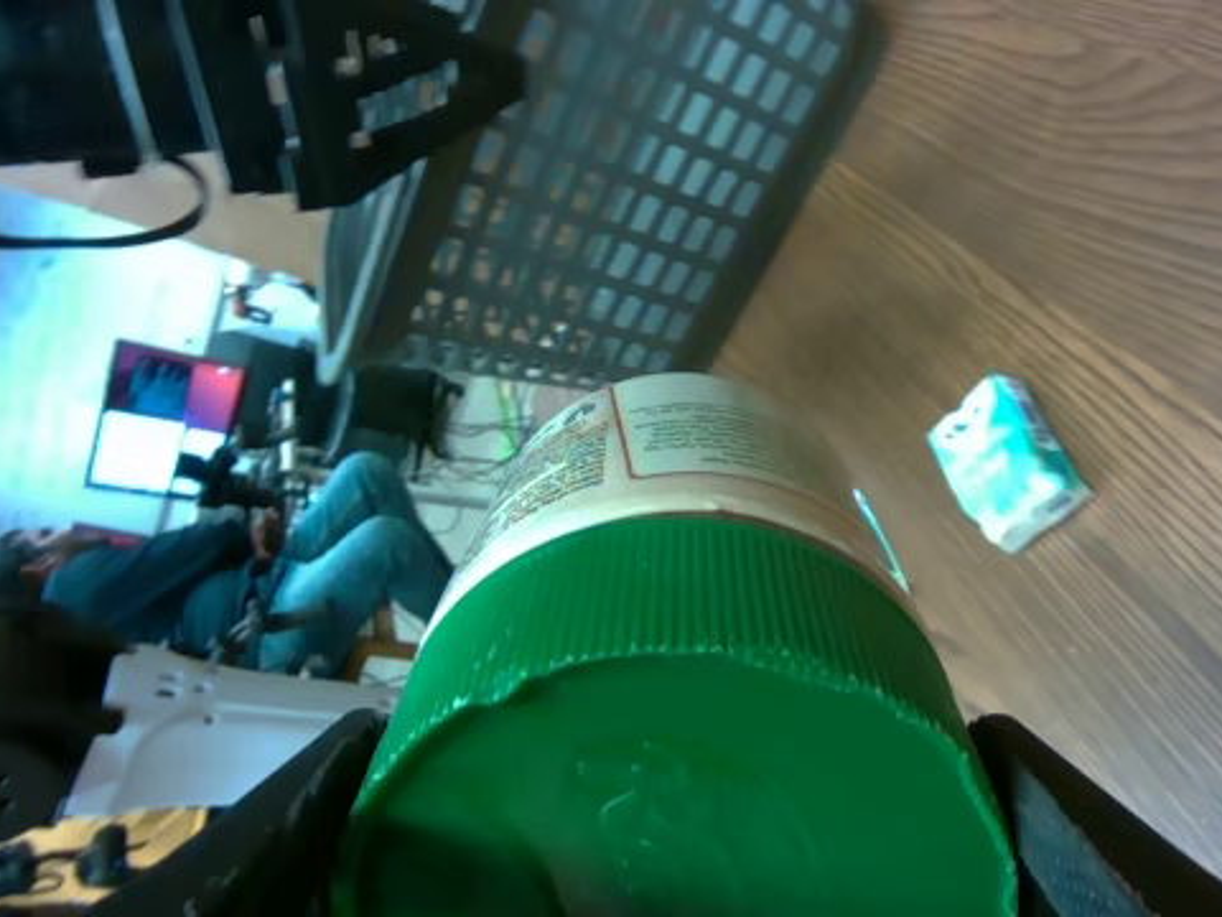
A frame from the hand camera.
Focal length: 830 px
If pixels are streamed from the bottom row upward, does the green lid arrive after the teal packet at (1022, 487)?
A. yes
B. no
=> B
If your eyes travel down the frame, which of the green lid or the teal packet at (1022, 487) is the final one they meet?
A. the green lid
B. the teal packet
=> A
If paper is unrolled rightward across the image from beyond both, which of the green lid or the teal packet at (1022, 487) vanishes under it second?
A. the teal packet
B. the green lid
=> A
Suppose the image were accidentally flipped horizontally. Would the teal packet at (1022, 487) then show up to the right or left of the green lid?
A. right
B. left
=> B
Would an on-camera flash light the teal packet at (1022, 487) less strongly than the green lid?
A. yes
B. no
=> A
